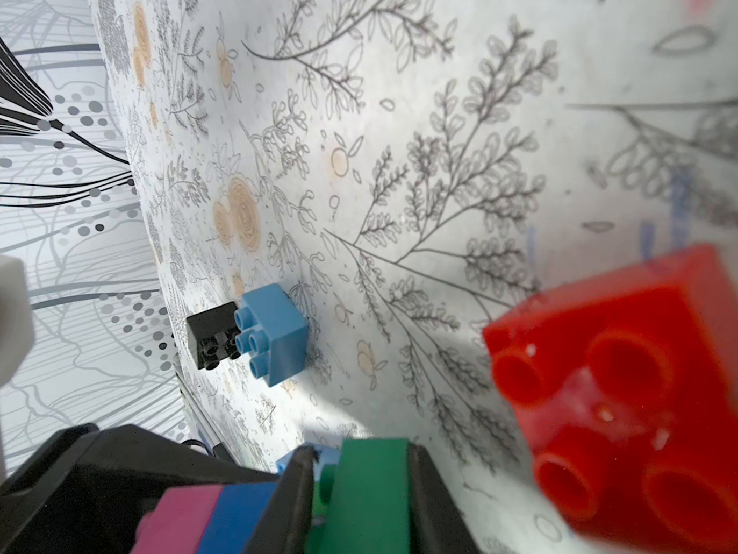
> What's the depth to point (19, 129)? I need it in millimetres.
About 417 mm
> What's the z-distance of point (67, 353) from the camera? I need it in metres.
About 0.488 m
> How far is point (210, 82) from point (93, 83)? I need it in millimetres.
About 413 mm
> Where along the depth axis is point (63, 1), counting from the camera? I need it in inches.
About 16.6 in
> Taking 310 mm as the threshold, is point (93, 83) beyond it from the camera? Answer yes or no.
Yes
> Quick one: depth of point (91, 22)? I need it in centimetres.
About 44.0 cm
